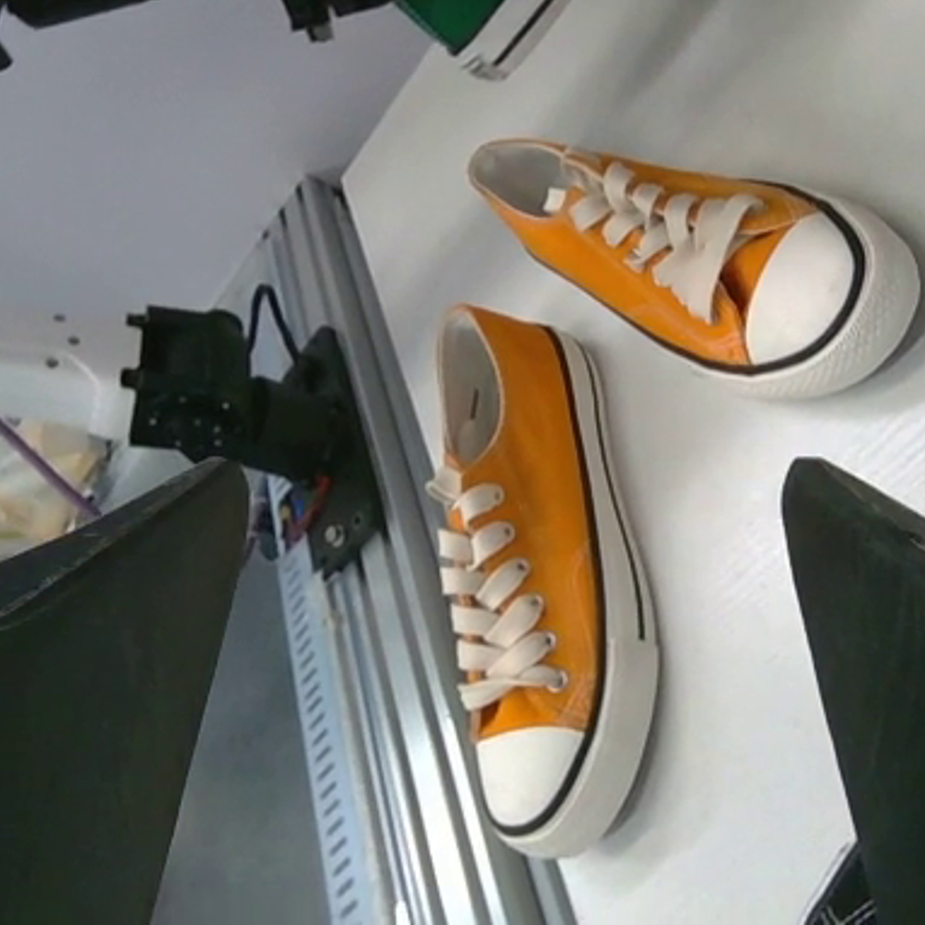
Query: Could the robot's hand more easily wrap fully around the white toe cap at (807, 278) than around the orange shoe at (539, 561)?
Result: yes
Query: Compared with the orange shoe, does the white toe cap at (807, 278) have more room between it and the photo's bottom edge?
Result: yes
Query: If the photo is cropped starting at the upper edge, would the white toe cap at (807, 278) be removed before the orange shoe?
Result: yes
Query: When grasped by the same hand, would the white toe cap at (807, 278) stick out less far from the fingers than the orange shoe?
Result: yes
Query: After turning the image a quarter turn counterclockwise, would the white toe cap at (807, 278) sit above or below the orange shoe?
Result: above
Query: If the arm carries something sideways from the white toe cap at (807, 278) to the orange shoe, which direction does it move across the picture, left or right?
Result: left
